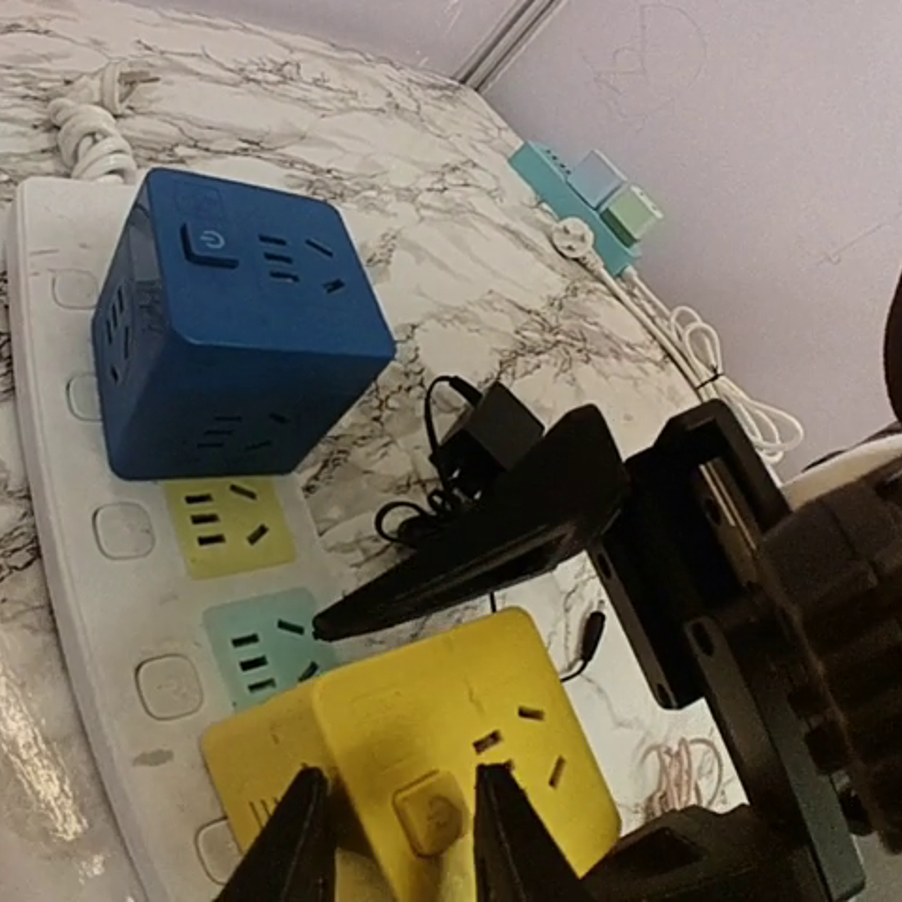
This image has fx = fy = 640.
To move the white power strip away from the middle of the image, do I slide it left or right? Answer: left
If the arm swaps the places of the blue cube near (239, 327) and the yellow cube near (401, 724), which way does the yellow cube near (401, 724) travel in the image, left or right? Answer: left
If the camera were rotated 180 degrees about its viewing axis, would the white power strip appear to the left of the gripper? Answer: no
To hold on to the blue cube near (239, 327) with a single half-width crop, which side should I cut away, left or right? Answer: right
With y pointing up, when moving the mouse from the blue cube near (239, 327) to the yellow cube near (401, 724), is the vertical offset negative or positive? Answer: negative
